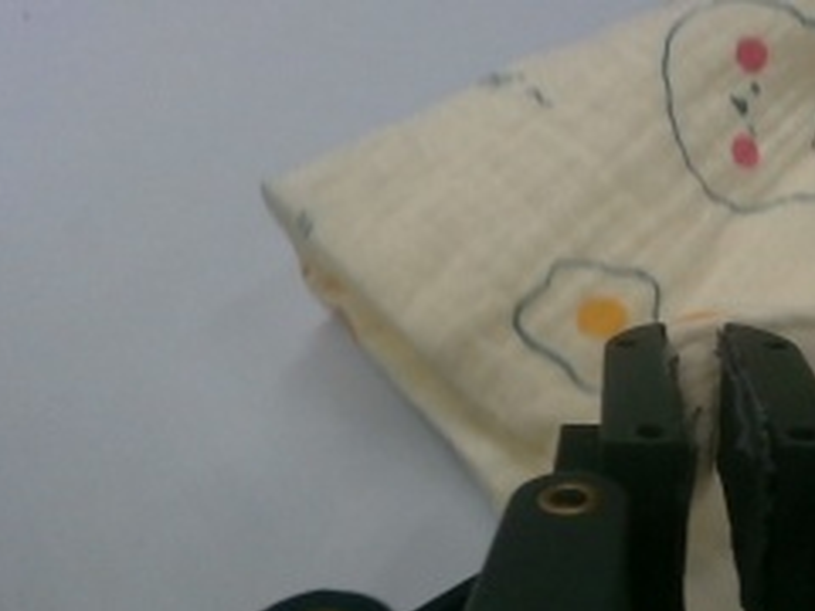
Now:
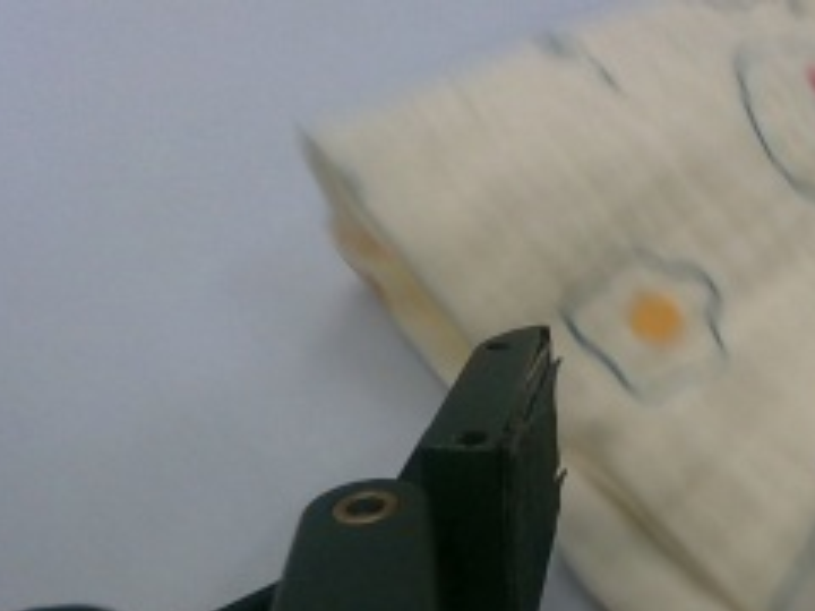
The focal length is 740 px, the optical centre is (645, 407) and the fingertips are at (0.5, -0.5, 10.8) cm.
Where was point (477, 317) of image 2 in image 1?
[430, 336]
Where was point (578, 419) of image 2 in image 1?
[534, 416]
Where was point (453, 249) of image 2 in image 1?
[403, 275]
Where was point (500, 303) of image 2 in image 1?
[451, 320]
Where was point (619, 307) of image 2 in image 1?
[566, 310]
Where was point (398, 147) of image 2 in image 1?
[352, 184]
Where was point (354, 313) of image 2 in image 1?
[324, 345]
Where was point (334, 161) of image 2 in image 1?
[290, 199]
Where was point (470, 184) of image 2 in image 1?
[414, 215]
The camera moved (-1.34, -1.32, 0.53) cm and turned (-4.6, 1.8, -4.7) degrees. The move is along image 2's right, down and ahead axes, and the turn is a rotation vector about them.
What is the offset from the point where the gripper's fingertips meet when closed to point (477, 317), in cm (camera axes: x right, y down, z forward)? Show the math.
Match in image 1: (430, 336)
Lens distortion: small
Without the rotation = (430, 336) rotated by (4.6, -1.8, 4.7) degrees = (411, 256)
Parallax in x = 411 - 477 = -66 px
Pixels from centre = 411 - 645 = -234 px
Depth = (focal length * move right - pixels from centre * move ahead) / parallax = (740 * (-1.34) - (-234) * 0.53) / (-66) = (-991.6 - (-124.02)) / (-66) = -867.58 / (-66) = 13.1 cm
Right of the camera = (x - centre x) * depth / focal length = (477 - 645) * 13.1 / 740 = -3.0 cm
Down from the camera = (y - centre y) * depth / focal length = (317 - 407) * 13.1 / 740 = -1.6 cm
Offset = (right, down, depth) - fingertips = (-3.0, -1.6, 13.1) - (0.5, -0.5, 10.8) = (-3.5, -1.1, 2.3) cm
Would closing now pinch that exact spot? no
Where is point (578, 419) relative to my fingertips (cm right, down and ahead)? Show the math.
Match in image 1: (534, 416)
Lens distortion: small
Without the rotation = (534, 416) rotated by (4.6, -1.8, 4.7) degrees = (512, 346)
Parallax in y = 346 - 419 = -73 px
Pixels from centre = 346 - 407 = -61 px
Depth = (focal length * move down - pixels from centre * move ahead) / parallax = (740 * (-1.32) - (-61) * 0.53) / (-73) = (-976.8 - (-32.33)) / (-73) = -944.47 / (-73) = 12.9 cm
Right of the camera = (x - centre x) * depth / focal length = (578 - 645) * 12.9 / 740 = -1.2 cm
Down from the camera = (y - centre y) * depth / focal length = (419 - 407) * 12.9 / 740 = 0.2 cm
Offset = (right, down, depth) - fingertips = (-1.2, 0.2, 12.9) - (0.5, -0.5, 10.8) = (-1.7, 0.7, 2.1) cm
Would closing now pinch that exact spot? no
